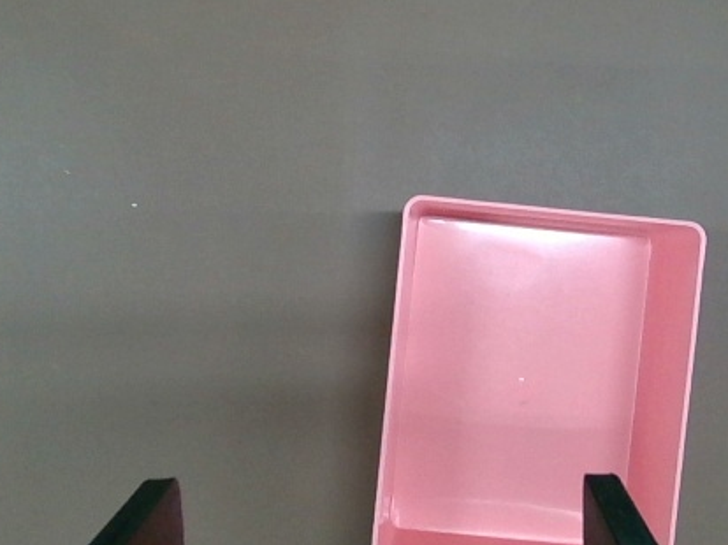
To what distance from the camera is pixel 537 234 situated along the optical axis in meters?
0.62

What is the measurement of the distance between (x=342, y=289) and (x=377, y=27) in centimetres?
24.6

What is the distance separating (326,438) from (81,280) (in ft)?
0.90

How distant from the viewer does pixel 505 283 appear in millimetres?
627

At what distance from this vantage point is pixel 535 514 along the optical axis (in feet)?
2.09

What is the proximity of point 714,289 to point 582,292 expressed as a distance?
0.406ft

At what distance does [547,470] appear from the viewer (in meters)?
0.63

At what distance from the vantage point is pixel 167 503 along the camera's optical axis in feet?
0.48

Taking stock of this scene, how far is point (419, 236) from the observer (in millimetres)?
632

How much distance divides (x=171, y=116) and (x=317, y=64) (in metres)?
0.14

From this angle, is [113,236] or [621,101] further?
[113,236]

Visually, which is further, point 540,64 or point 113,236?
point 113,236

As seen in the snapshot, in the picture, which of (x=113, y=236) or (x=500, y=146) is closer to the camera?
(x=500, y=146)

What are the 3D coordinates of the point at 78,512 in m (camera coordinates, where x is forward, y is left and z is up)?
(0.681, 0.269, -0.227)

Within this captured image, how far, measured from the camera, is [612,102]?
0.61 metres

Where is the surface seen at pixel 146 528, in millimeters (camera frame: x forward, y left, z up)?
(138, 42, -49)

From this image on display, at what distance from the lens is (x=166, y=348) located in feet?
2.17

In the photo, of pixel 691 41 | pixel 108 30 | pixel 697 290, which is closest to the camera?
pixel 697 290

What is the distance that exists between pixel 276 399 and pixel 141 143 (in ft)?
0.89

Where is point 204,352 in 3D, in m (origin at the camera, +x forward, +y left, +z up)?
(0.659, 0.148, -0.074)

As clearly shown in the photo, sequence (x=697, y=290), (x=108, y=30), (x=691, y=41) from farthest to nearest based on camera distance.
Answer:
1. (x=108, y=30)
2. (x=691, y=41)
3. (x=697, y=290)

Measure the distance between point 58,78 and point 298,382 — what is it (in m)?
0.36

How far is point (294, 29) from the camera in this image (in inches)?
24.88
